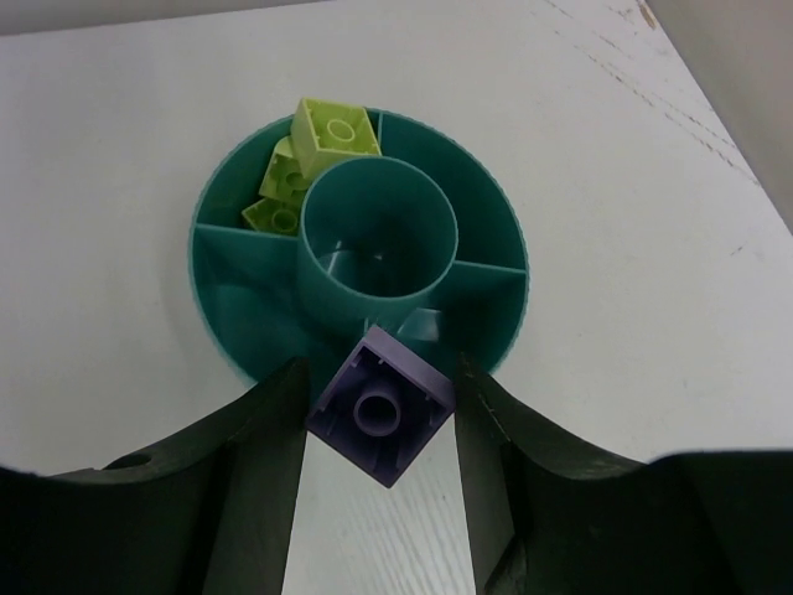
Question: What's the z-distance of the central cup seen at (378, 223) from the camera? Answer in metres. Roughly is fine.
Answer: 0.24 m

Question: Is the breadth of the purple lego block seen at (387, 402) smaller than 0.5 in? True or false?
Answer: false

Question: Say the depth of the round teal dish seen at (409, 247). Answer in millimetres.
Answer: 235 mm

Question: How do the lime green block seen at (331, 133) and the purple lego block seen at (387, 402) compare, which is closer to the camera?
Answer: the purple lego block

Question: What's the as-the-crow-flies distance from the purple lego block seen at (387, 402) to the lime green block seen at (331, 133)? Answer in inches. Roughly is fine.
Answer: 5 in

